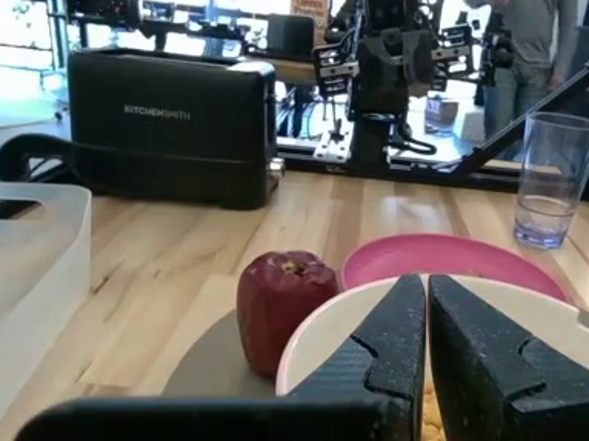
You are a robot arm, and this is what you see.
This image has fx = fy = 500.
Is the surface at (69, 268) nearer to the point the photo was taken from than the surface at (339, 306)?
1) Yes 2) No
2
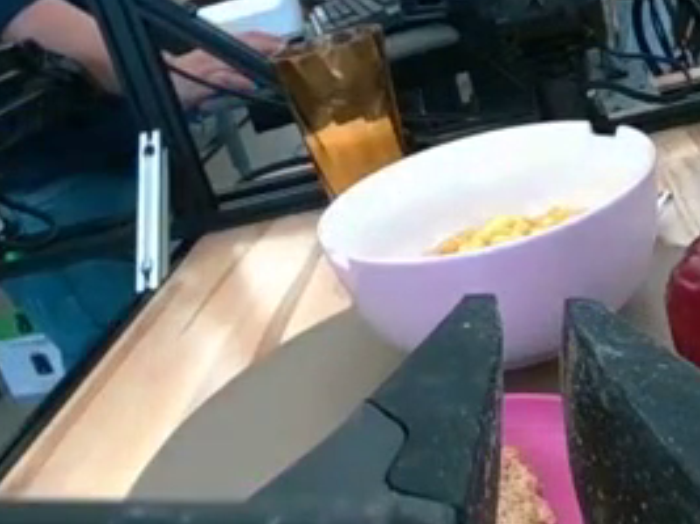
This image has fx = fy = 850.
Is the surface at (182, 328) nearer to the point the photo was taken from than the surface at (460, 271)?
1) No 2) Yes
1
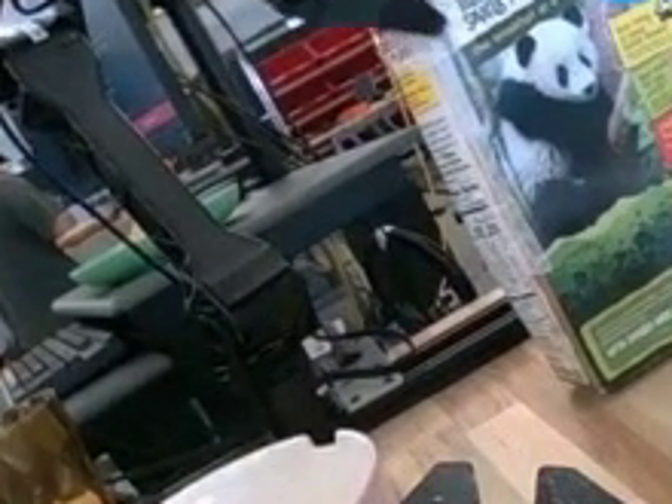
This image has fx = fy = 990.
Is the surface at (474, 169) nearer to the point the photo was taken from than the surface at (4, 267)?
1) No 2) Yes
2
